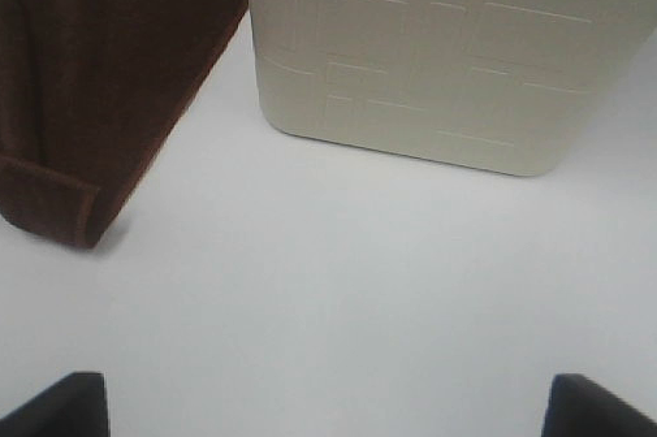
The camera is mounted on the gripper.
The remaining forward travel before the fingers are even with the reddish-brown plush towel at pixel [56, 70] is 38.4 centimeters.
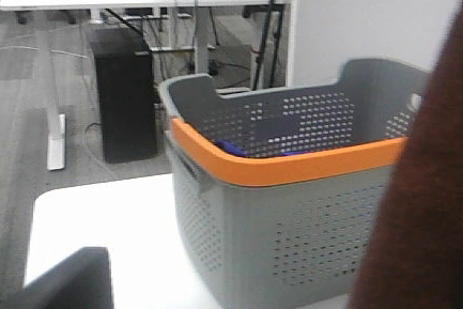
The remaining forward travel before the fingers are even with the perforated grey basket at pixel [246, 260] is 26.0 centimeters.
